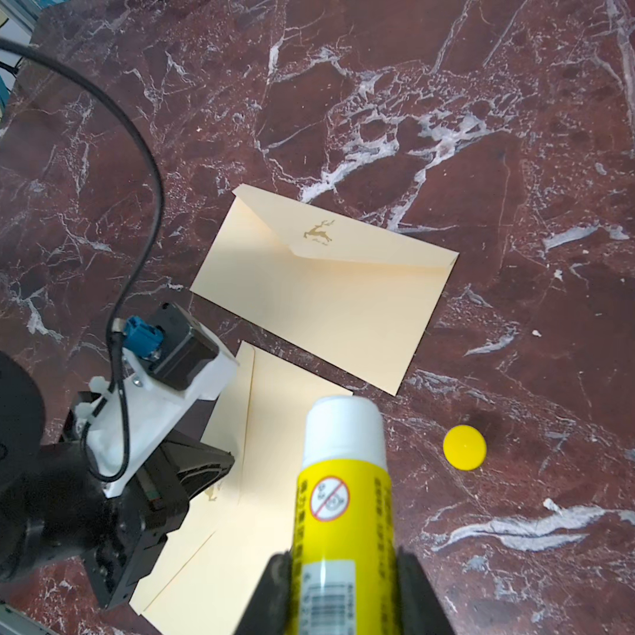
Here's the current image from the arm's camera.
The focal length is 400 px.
(1) Estimate the width of the tan envelope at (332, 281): is it below 5 cm? Write 1 for yes and 0 for no.
Solution: 0
(2) To put the tan envelope where the blue connector is, should it go right or left in the photo?
Solution: left
(3) From the camera's point of view, does the blue connector need to move closer or farther to get to the tan envelope?
Solution: farther
